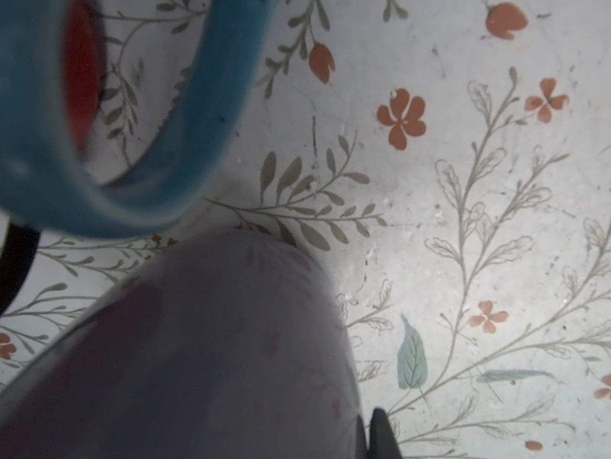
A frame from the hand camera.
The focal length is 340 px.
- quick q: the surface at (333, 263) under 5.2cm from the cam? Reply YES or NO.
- NO
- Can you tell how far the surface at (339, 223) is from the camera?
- Roughly 12.5cm
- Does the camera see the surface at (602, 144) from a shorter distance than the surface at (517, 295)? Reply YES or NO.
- YES
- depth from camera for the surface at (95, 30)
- Roughly 12.2cm
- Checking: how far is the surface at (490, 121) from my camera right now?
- Roughly 10.2cm
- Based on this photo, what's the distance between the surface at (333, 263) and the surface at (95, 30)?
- Roughly 10.8cm
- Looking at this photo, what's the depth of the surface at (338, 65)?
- Roughly 10.8cm
